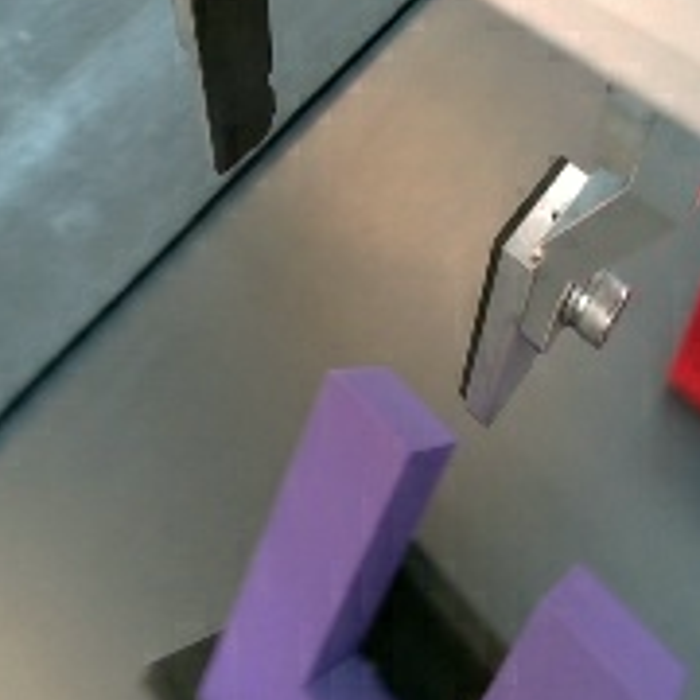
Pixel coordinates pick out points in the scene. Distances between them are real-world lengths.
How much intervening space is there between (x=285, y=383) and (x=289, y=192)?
0.092 meters

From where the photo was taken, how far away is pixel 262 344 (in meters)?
0.294

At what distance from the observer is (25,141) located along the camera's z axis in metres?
0.296

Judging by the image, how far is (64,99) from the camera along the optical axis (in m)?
0.304

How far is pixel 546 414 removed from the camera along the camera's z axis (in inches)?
10.17

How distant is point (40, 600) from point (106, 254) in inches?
5.20

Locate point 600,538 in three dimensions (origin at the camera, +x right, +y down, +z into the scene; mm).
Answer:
(95, 54, 234)

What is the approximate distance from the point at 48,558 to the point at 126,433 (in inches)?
2.10

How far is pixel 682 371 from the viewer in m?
0.245

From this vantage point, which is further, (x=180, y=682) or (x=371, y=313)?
(x=371, y=313)

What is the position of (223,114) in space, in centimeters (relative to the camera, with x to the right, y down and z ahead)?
(-3.5, -4.9, 16.7)

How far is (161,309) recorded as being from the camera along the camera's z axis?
0.313m

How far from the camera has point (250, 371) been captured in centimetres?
28.8

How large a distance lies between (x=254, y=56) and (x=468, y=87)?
213 millimetres

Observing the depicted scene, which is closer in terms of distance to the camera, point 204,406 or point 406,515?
point 406,515

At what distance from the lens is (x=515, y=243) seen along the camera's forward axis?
115 mm

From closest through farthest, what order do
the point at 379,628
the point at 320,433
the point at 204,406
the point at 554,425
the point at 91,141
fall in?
the point at 320,433 → the point at 379,628 → the point at 554,425 → the point at 204,406 → the point at 91,141

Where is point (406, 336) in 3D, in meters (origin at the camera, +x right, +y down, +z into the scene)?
(0.026, -0.005, 0.285)

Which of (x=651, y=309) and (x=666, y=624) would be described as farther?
(x=651, y=309)

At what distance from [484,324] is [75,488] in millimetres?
220

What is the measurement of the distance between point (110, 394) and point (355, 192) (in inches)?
5.86

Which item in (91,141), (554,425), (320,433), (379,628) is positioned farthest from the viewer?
(91,141)

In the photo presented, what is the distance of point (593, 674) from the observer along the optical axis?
0.426 ft
